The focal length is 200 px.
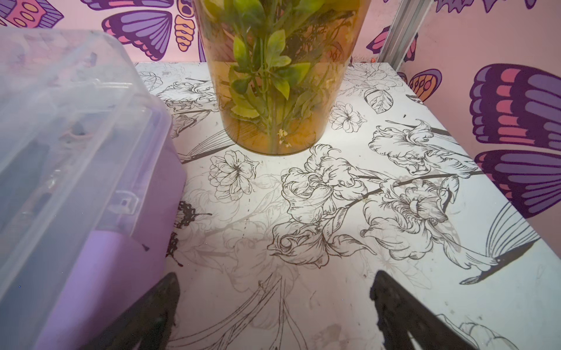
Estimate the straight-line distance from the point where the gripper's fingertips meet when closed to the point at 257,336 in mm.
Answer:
69

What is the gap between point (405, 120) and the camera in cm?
29.1

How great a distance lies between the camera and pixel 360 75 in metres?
0.367

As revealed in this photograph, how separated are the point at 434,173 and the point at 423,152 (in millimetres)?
31

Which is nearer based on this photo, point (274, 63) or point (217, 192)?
point (274, 63)

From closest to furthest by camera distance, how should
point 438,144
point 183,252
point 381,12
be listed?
point 183,252 < point 438,144 < point 381,12

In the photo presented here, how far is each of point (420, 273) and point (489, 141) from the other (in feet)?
0.697

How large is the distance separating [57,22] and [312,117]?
1.528 ft

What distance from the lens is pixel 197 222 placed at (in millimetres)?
181

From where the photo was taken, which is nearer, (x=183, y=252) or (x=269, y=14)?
(x=269, y=14)

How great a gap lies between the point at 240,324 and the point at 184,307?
0.140 ft

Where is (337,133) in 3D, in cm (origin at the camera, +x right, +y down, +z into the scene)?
(8.3, -4.9, 26.4)

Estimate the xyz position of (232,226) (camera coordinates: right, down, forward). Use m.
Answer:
(-0.039, 0.047, 0.181)

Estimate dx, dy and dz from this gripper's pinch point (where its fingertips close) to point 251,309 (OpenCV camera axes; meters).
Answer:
(-0.018, 0.043, 0.049)

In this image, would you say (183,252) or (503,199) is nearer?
(183,252)

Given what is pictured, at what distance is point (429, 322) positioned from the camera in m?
0.064

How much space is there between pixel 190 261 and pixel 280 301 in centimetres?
7.8

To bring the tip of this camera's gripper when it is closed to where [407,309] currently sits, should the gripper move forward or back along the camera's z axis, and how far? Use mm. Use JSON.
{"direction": "back", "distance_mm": 23}

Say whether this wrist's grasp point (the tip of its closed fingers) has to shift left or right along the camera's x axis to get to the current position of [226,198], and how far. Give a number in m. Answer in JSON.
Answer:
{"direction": "left", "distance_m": 0.050}

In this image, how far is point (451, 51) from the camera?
1.003 ft

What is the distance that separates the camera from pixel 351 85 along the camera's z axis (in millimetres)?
343

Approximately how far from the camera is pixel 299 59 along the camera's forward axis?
151mm

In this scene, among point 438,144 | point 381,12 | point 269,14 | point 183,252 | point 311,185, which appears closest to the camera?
point 269,14

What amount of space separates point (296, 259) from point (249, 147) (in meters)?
0.125

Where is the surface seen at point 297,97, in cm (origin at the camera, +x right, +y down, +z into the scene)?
(2.0, -6.3, 17.8)

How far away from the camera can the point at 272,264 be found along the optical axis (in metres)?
0.162

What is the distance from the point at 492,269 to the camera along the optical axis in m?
0.168
